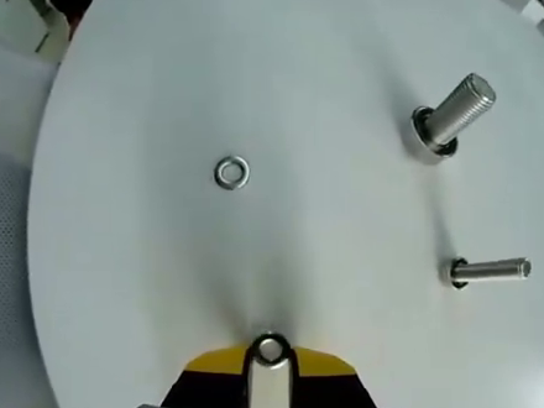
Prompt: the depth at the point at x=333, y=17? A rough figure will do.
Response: 7 inches

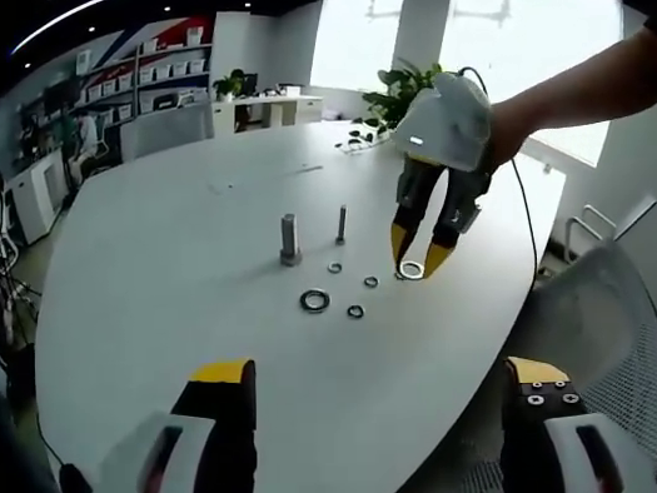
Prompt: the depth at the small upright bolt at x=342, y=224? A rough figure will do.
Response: 15 inches

